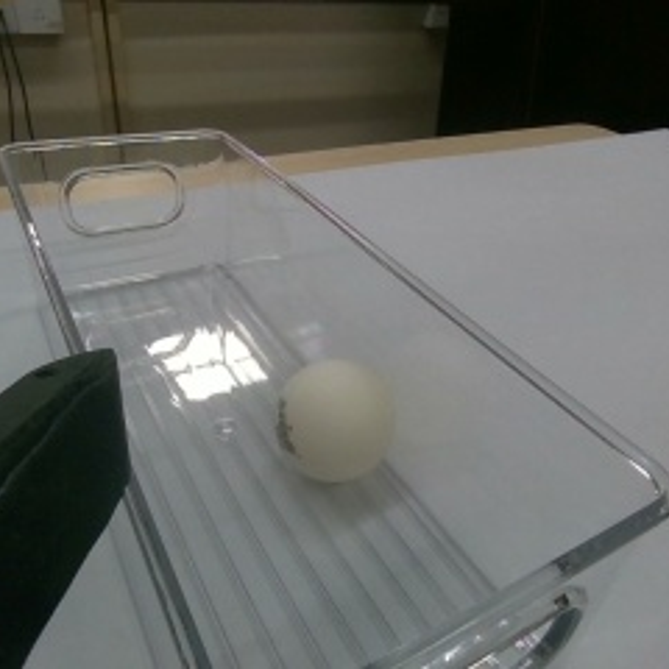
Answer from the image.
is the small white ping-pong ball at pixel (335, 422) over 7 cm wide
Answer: No.
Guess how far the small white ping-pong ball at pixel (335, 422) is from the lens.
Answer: About 18.9 cm.
